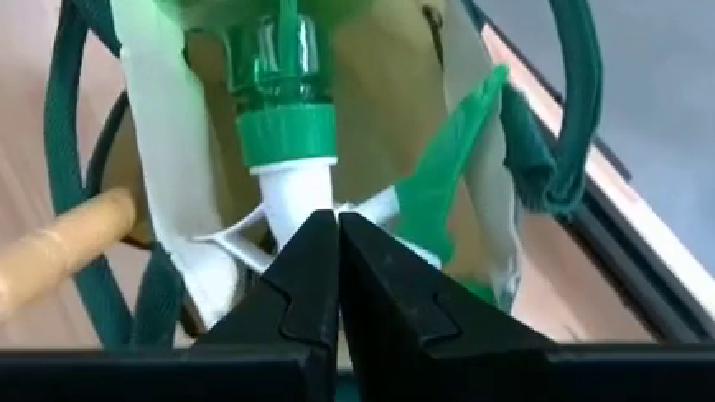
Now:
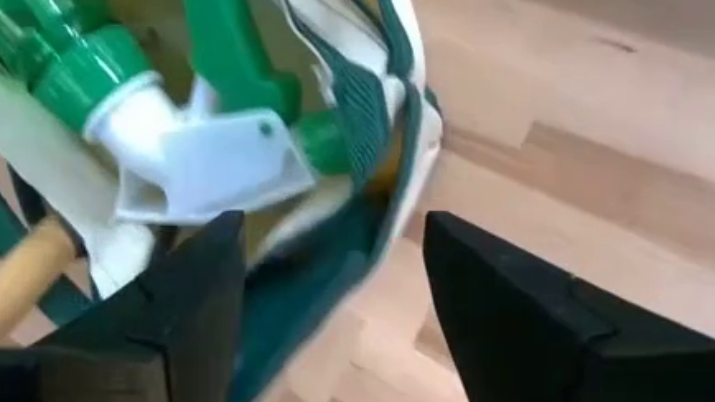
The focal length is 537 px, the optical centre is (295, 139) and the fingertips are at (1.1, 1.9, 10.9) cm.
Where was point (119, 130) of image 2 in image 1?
[288, 185]
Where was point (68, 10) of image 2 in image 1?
[311, 73]
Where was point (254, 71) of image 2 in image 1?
[442, 222]
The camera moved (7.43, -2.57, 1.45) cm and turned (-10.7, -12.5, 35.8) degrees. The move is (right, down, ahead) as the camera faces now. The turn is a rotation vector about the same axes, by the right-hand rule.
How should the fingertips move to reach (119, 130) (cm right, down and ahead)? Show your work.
Match in image 1: (288, 185)
Lens distortion: small
Corrected for the turn = (288, 185) rotated by (10.7, 12.5, -35.8) degrees = (398, 49)
Parallax in x = 398 - 119 = 279 px
Pixels from centre = 398 - 295 = 103 px
Depth = (focal length × move right - pixels from centre × move ahead) / parallax = (537 × 7.43 - 103 × 1.45) / 279 = (3989.91 - 149.35) / 279 = 3840.56 / 279 = 13.8 cm
Right of the camera = (x - centre x) × depth / focal length = (119 - 295) × 13.8 / 537 = -4.5 cm
Down from the camera = (y - centre y) × depth / focal length = (130 - 139) × 13.8 / 537 = -0.2 cm
Offset = (right, down, depth) - fingertips = (-4.5, -0.2, 13.8) - (1.1, 1.9, 10.9) = (-5.6, -2.1, 2.9) cm
Between the fingers? no
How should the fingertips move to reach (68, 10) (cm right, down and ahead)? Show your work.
Match in image 1: (311, 73)
Lens distortion: small
Corrected for the turn = (311, 73) rotated by (10.7, 12.5, -35.8) degrees = (350, -62)
Parallax in x = 350 - 68 = 282 px
Pixels from centre = 350 - 295 = 55 px
Depth = (focal length × move right - pixels from centre × move ahead) / parallax = (537 × 7.43 - 55 × 1.45) / 282 = (3989.91 - 79.75) / 282 = 3910.16 / 282 = 13.9 cm
Right of the camera = (x - centre x) × depth / focal length = (68 - 295) × 13.9 / 537 = -5.9 cm
Down from the camera = (y - centre y) × depth / focal length = (10 - 139) × 13.9 / 537 = -3.3 cm
Offset = (right, down, depth) - fingertips = (-5.9, -3.3, 13.9) - (1.1, 1.9, 10.9) = (-7.0, -5.2, 3.0) cm
Between the fingers? no
